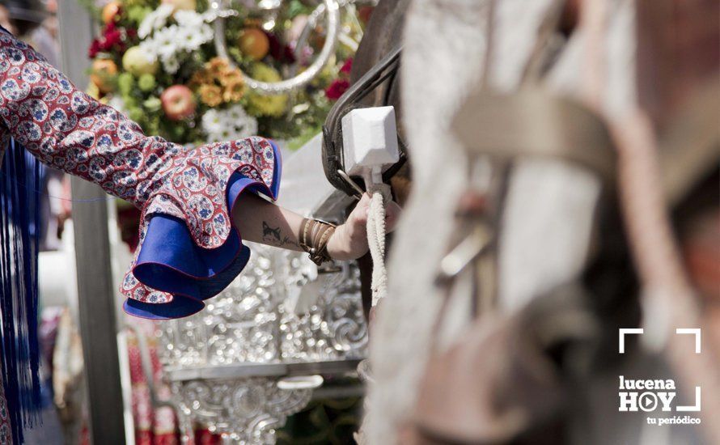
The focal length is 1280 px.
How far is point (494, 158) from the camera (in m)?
0.947
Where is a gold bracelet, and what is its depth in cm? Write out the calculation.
Pixel: (315, 239)
Endpoints: (312, 219), (319, 264)
Apparent span = sqrt((319 - 312)**2 + (264 - 219)**2) = 46 px
Real span ~ 6.0 cm
Distance = focal length * real span / apparent span = 1280 * 6.0 / 46 = 167.0 cm
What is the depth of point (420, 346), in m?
0.968
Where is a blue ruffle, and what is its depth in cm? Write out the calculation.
Pixel: (192, 260)
Endpoints: (136, 315), (280, 158)
Apparent span = sqrt((280 - 136)**2 + (315 - 158)**2) = 213 px
Real span ~ 27.0 cm
Distance = focal length * real span / apparent span = 1280 * 27.0 / 213 = 162.3 cm
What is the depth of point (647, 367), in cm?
95.5
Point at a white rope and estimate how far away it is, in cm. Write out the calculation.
Pixel: (377, 240)
Endpoints: (377, 185), (377, 302)
Apparent span = 302 - 185 = 117 px
Real span ~ 13.0 cm
Distance = focal length * real span / apparent span = 1280 * 13.0 / 117 = 142.2 cm
